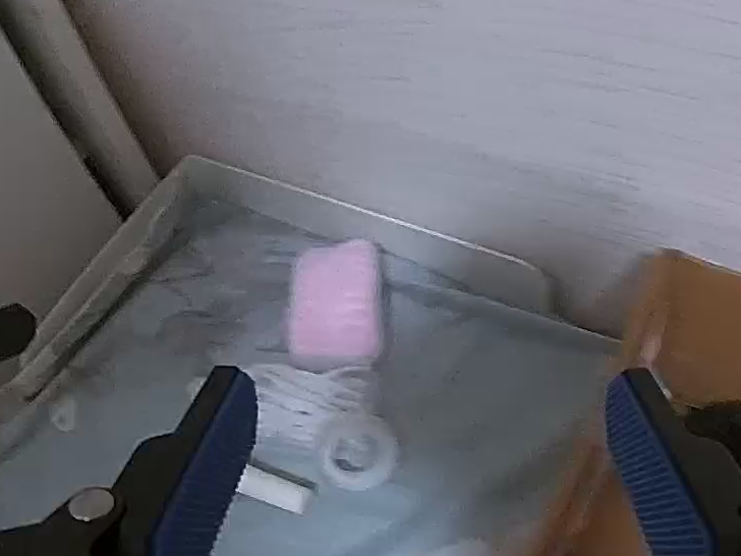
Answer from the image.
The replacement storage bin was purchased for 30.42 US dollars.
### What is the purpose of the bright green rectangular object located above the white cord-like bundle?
The rectangular object above the white bundle is pink rather than green, and its purpose is not evident from the photo.

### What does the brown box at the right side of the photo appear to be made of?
Cardboard

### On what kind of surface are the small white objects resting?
A pale, shallow tray with raised edges

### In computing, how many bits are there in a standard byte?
Eight bits

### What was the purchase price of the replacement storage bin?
The replacement storage bin was purchased for 30.42 US dollars.

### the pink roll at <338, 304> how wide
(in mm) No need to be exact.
Something like 53 mm.

